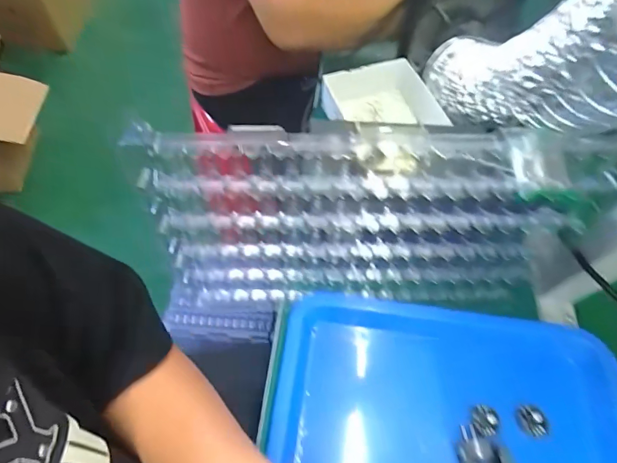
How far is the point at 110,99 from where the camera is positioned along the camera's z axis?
1.631 m

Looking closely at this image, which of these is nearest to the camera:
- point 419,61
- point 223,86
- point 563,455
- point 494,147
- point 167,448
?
point 167,448

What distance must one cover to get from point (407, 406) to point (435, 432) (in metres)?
0.035

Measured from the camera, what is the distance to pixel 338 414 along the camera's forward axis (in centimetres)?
40.5

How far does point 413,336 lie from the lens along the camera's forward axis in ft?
1.354

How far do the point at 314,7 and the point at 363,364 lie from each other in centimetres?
52.0

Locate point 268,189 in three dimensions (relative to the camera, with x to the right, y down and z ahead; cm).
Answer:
(-3.1, -3.3, 30.0)

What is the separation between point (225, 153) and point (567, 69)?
0.261m

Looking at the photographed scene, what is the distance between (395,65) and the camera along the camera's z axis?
23.04 inches

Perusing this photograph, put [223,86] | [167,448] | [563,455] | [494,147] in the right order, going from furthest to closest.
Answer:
1. [223,86]
2. [494,147]
3. [563,455]
4. [167,448]

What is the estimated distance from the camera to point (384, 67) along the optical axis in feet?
1.912

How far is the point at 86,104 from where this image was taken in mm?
1647

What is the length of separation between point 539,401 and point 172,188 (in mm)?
396

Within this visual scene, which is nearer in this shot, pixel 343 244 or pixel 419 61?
pixel 343 244

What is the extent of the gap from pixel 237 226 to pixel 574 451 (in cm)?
37.4

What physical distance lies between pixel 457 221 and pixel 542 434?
230 millimetres

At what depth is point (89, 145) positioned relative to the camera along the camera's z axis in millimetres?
1643

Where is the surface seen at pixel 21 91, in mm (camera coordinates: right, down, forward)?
(-993, -485, 1334)

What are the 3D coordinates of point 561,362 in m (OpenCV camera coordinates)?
(0.250, 0.130, 0.381)

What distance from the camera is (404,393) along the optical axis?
16.04 inches

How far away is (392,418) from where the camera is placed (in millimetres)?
402

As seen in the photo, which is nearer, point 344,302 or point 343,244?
point 343,244

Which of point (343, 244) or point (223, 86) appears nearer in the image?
point (343, 244)
